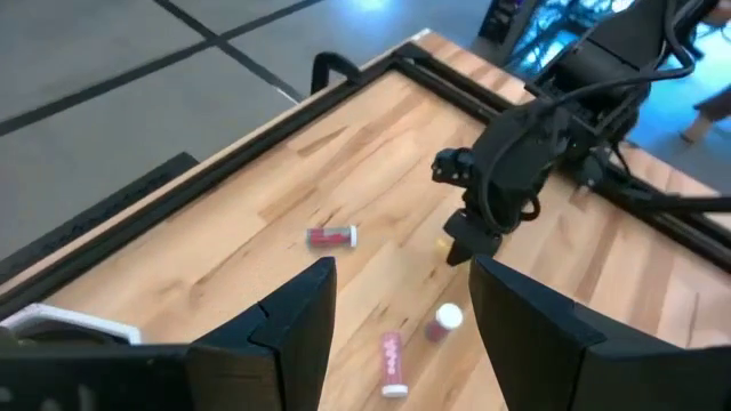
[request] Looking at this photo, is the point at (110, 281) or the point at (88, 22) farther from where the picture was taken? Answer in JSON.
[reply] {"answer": "point at (88, 22)"}
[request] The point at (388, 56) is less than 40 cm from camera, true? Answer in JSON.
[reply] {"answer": false}
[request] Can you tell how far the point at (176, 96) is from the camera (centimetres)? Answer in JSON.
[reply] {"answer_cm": 172.8}
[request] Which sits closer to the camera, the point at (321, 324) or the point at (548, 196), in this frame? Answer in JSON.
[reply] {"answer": "point at (321, 324)"}
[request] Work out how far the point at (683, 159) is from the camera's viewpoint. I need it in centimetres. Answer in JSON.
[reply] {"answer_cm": 219.2}
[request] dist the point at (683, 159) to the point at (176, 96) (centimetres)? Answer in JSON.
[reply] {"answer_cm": 283.8}
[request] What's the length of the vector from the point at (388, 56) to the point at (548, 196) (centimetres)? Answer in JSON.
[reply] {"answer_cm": 40.0}
